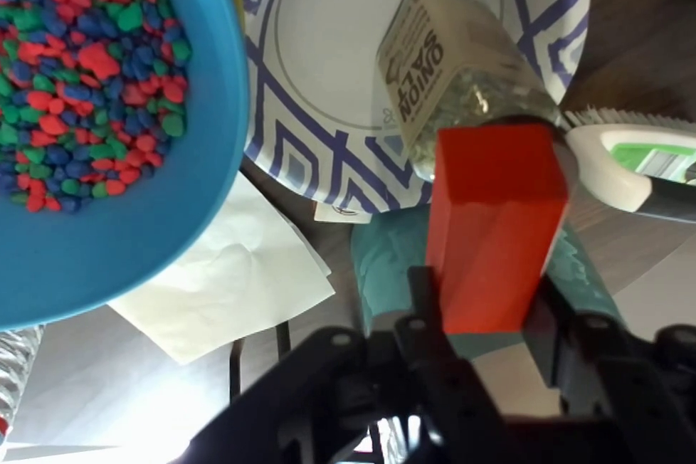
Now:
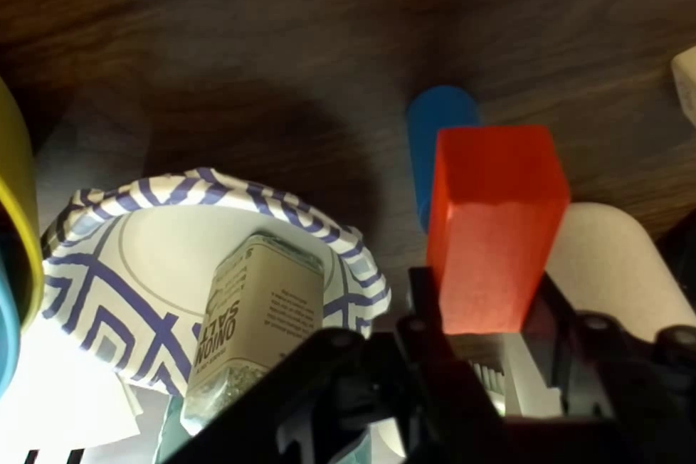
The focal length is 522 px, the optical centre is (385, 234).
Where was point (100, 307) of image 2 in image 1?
[277, 122]
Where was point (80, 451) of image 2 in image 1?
[285, 324]
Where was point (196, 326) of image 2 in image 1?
[367, 138]
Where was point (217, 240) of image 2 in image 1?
[372, 10]
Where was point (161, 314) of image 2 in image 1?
[332, 132]
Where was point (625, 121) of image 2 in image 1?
out of view
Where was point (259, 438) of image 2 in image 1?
on the gripper
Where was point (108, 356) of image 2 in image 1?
[299, 177]
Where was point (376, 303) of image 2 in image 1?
[577, 2]
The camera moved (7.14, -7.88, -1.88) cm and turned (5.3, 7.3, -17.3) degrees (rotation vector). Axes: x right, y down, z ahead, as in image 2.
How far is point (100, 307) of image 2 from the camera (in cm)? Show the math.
Same point in image 1: (277, 122)
Lens distortion: small
With the camera's turn undone = (277, 122) rotated by (-5.3, -7.3, 17.3) degrees = (241, 131)
Parallax in y = 131 − 307 = -176 px
Pixels from centre = 131 − 234 = -103 px
Depth = (focal length × move down − pixels from centre × move ahead) / parallax = (522 × (-7.88) − (-103) × (-1.88)) / (-176) = (-4113.36 − 193.64) / (-176) = -4307 / (-176) = 24.5 cm
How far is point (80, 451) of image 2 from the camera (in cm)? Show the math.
Same point in image 1: (285, 324)
Lens distortion: small
With the camera's turn undone = (285, 324) rotated by (-5.3, -7.3, 17.3) degrees = (181, 332)
Parallax in y = 332 − 451 = -119 px
Pixels from centre = 332 − 234 = 98 px
Depth = (focal length × move down − pixels from centre × move ahead) / parallax = (522 × (-7.88) − 98 × (-1.88)) / (-119) = (-4113.36 − (-184.24)) / (-119) = -3929.12 / (-119) = 33.0 cm
